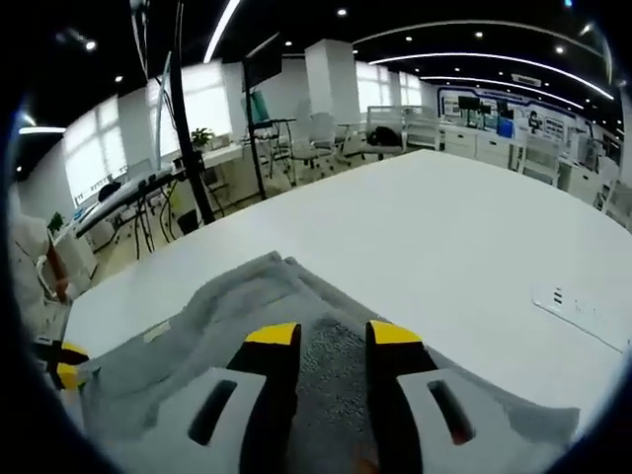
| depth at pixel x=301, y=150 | 2.766 metres |
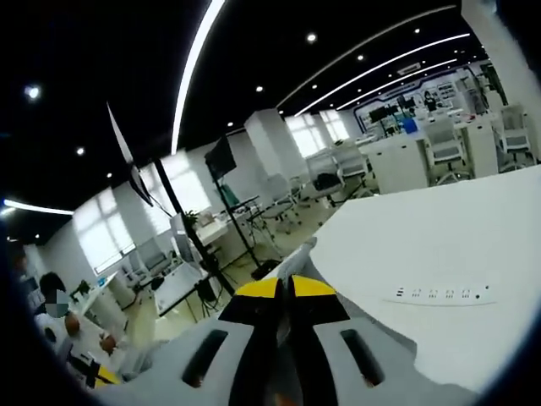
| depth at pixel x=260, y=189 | 5.145 metres |
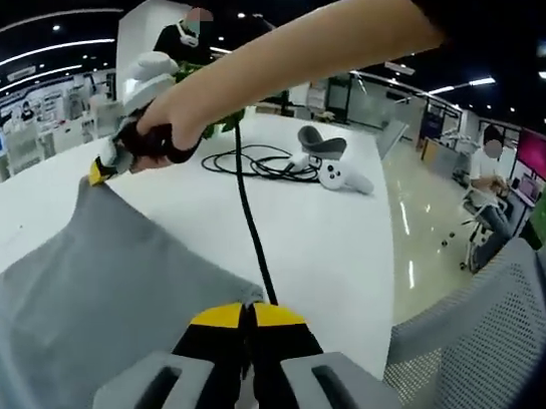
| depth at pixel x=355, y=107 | 5.584 metres |
